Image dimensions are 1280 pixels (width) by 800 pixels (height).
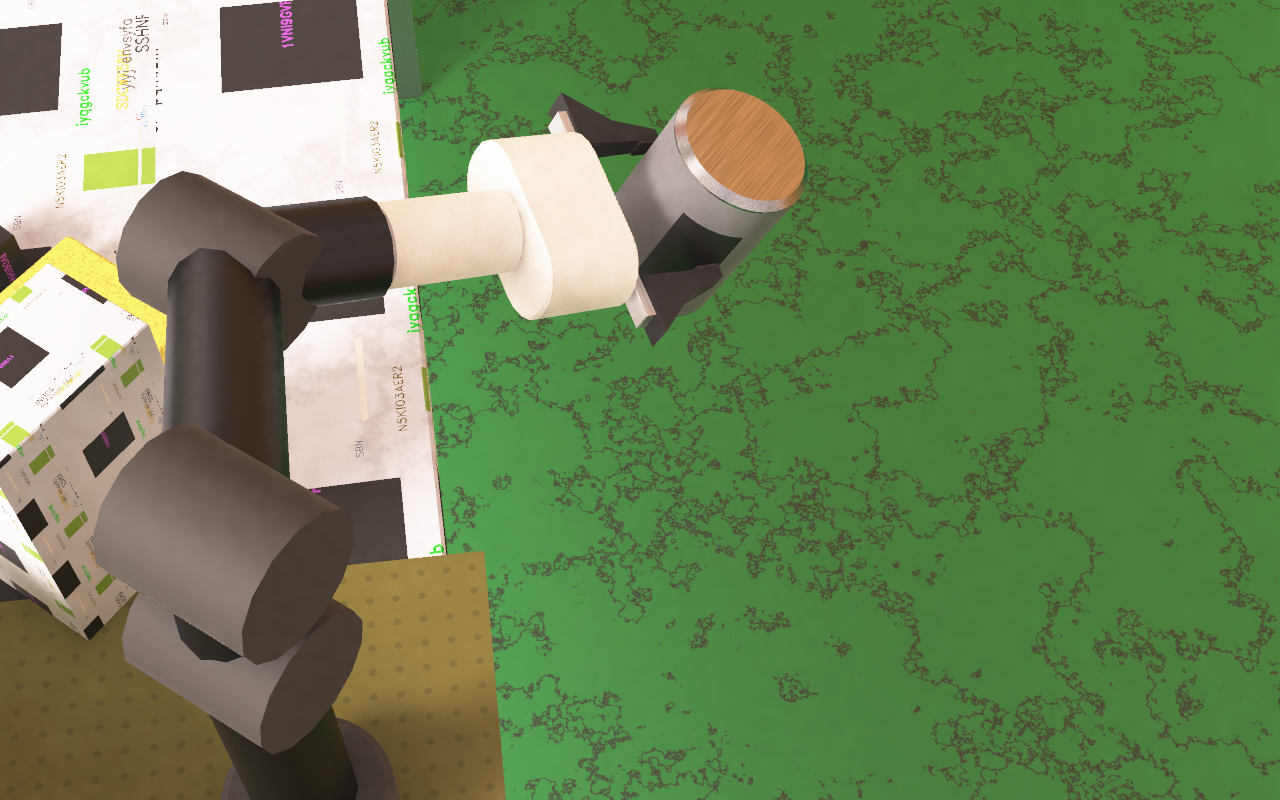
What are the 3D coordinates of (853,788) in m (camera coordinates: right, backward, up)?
(0.201, -1.577, -0.366)

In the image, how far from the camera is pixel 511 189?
2.602ft

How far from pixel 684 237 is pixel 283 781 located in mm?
323

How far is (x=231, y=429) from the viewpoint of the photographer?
1.984ft

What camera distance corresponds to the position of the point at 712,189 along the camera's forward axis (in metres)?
0.802

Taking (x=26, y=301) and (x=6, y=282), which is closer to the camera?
(x=26, y=301)

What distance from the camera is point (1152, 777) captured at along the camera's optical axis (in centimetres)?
158.7

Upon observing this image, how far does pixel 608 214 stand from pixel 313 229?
0.487 ft

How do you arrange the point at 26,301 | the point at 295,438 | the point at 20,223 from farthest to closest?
1. the point at 20,223
2. the point at 295,438
3. the point at 26,301

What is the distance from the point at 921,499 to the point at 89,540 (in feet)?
3.627

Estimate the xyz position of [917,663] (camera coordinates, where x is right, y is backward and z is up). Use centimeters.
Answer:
(27.3, -165.1, -26.0)

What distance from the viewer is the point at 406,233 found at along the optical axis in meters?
0.753

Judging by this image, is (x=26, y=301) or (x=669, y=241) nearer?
(x=26, y=301)

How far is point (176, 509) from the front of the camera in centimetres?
56.5

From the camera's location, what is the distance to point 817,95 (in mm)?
2087

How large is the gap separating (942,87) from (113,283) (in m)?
1.373

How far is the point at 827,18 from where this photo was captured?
7.105 feet
